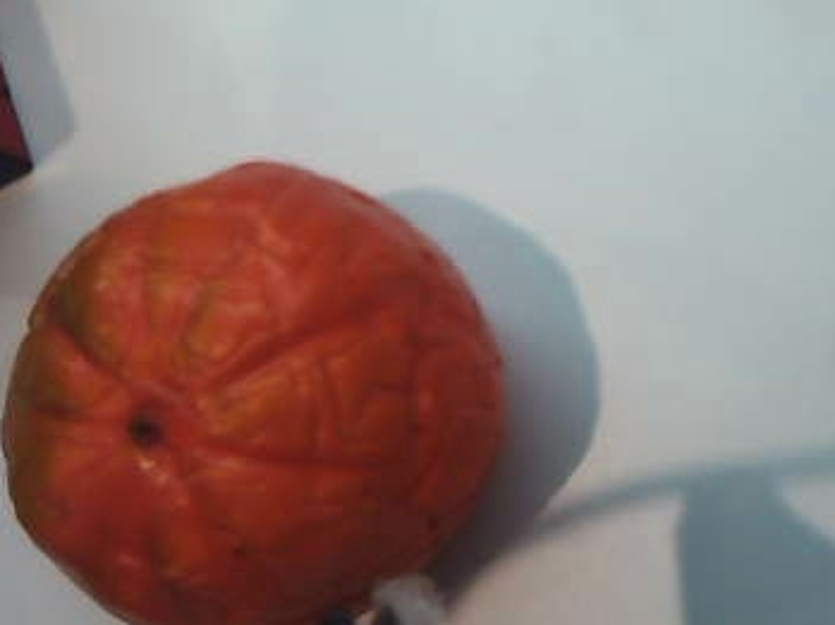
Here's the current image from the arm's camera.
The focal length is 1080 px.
### Give me the range from the camera to the orange fruit at (252, 429).
139 millimeters

### How wide does the orange fruit at (252, 429) measure?
69 millimeters

